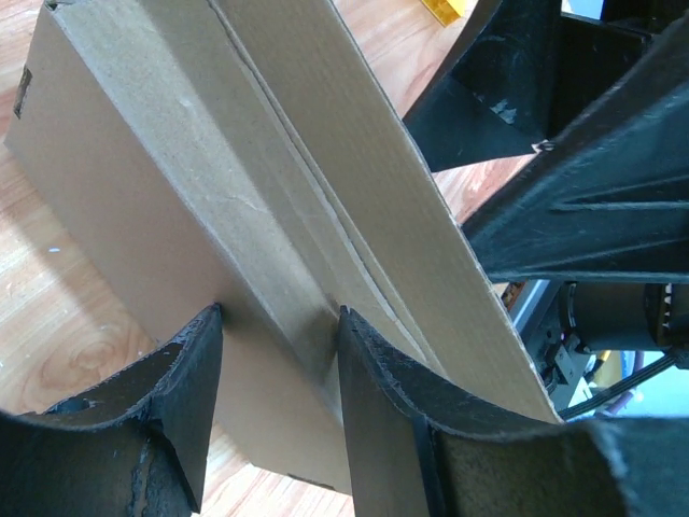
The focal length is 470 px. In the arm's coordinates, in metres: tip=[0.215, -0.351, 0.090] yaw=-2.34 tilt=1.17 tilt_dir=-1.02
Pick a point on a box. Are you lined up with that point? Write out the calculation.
Box: at (210, 144)
Spot straight below the gripper: (279, 317)
Gap right in the image ≈ -0.032 m
Gap up in the image ≈ 0.044 m
Image right, in the arm's axes = (cos(yaw), sin(yaw)) = (cos(-2.34), sin(-2.34)) = (-0.696, -0.718)
Image up, in the arm's axes = (-sin(yaw), cos(yaw)) = (0.718, -0.696)
Move = gap right × image right + gap up × image up = -0.032 × (-0.696, -0.718) + 0.044 × (0.718, -0.696) = (0.054, -0.008) m
Goal = tip + move = (0.215, -0.351) + (0.054, -0.008) = (0.269, -0.359) m
Distance to move = √(0.054² + (-0.008)²) = 0.055 m
Lined up (within 0.02 m)? 0.055 ≥ 0.02, so no
